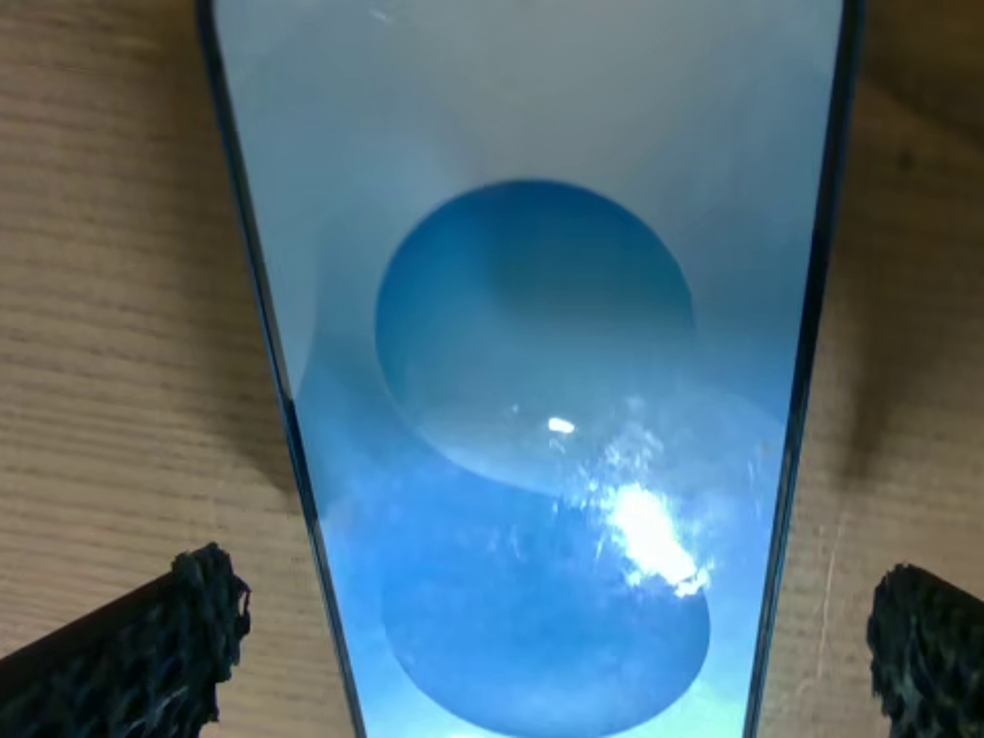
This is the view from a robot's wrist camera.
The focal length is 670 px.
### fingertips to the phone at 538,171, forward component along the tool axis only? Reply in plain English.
The forward distance from the fingertips along the approach axis to the phone at 538,171 is 1.2 cm.

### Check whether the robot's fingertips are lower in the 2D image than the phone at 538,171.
Yes.

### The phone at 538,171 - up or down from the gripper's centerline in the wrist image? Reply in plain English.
As shown by the wrist cam, the gripper reaches the phone at 538,171 in aim by moving up.

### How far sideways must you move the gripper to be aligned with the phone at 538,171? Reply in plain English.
The left/right displacement of the phone at 538,171 relative to the tool tip is 0.1 cm left.

